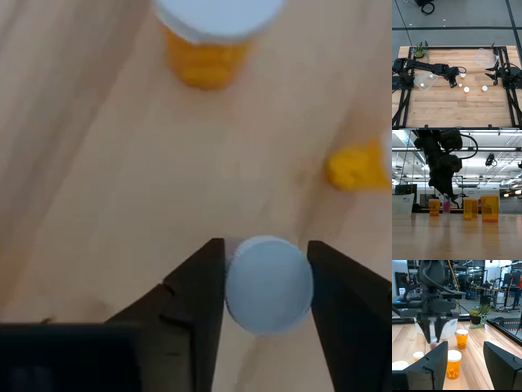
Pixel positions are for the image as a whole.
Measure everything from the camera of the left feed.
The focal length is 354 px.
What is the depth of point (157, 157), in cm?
16.9
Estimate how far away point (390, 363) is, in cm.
6.0
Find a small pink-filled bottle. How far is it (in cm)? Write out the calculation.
Location: (269, 286)
Edge pixels: (269, 235), (269, 333)
Size in pixels = 333 - 235 = 98 px
Real size ≈ 2.8 cm
Distance from the camera = focal length · real size / size in pixels = 354 · 2.8 / 98 = 10.1 cm
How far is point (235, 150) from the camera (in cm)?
17.5
